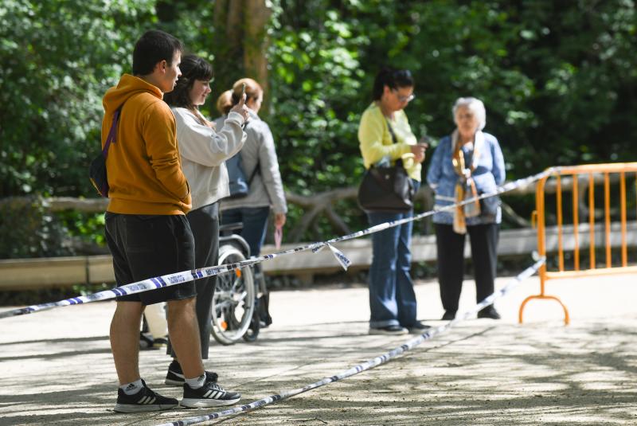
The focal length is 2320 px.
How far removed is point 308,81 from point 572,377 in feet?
67.4

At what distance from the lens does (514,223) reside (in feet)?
104

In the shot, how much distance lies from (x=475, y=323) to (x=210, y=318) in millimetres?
4560

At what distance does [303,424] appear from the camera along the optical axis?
1066 centimetres

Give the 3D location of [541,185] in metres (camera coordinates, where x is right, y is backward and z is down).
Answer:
(1.79, -18.58, -0.22)

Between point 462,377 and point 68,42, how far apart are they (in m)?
13.5

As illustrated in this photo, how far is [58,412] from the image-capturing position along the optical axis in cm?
1145

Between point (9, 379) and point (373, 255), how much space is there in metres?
4.20

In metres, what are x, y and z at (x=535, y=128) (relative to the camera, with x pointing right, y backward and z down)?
(3.48, -37.19, -1.35)

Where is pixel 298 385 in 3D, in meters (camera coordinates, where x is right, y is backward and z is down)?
(-0.11, -12.75, 0.95)

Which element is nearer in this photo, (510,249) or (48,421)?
(48,421)

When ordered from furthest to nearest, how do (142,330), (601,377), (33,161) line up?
1. (33,161)
2. (142,330)
3. (601,377)

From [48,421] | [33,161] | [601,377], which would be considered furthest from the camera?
[33,161]

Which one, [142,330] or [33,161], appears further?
[33,161]

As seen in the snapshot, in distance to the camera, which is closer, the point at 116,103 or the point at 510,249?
the point at 116,103

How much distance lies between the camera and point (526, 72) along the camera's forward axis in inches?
1476

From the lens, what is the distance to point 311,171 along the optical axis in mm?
33875

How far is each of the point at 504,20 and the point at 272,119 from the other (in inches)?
357

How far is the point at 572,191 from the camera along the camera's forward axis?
106ft

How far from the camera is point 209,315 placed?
13.8 metres

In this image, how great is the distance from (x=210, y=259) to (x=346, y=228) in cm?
1540

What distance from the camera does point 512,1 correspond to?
37437mm

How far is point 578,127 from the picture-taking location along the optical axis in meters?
36.2
